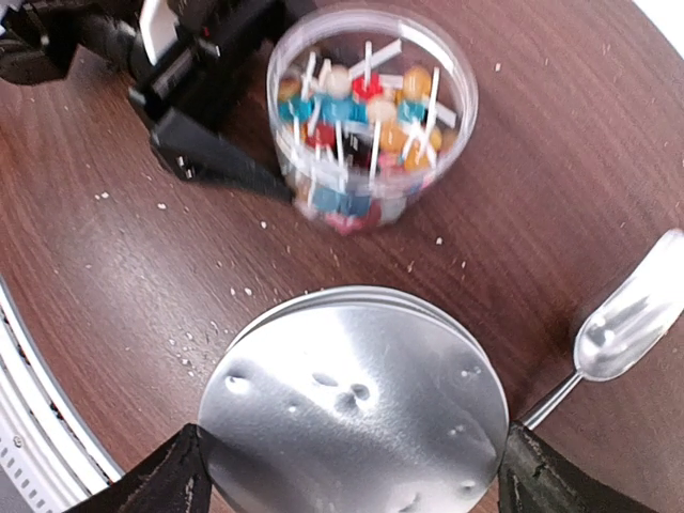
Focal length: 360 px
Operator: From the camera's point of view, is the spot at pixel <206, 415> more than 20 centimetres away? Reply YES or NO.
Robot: NO
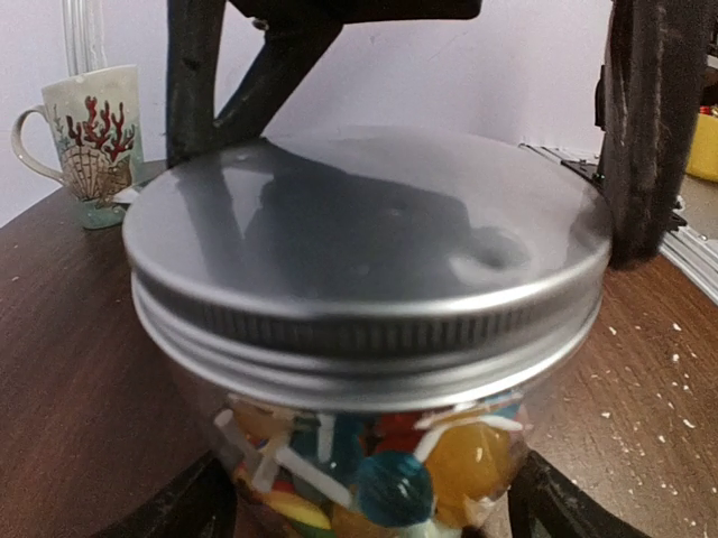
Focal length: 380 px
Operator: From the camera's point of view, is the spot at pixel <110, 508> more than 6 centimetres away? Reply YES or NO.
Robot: YES
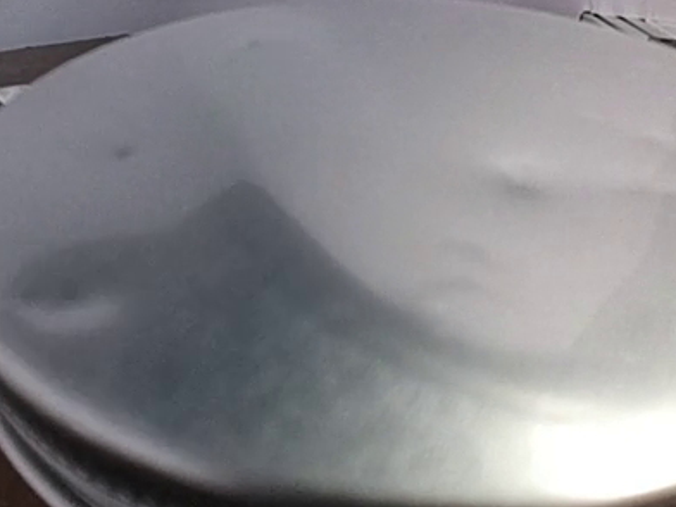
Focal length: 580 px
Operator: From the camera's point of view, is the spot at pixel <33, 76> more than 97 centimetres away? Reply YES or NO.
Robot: NO
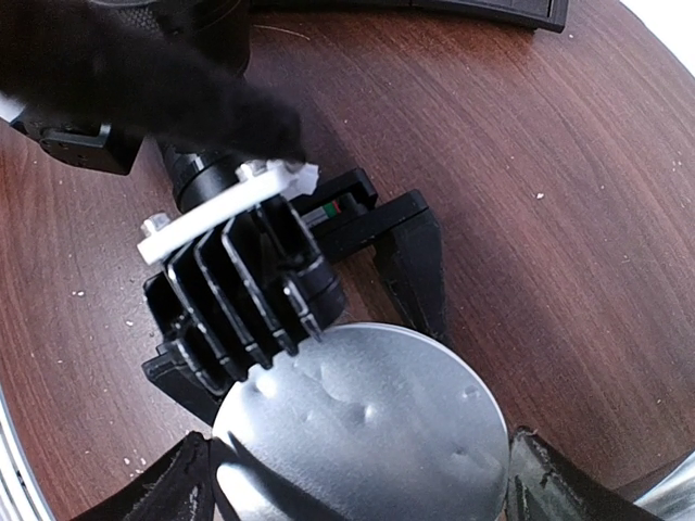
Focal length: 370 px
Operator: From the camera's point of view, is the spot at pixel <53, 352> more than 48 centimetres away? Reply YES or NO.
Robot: NO
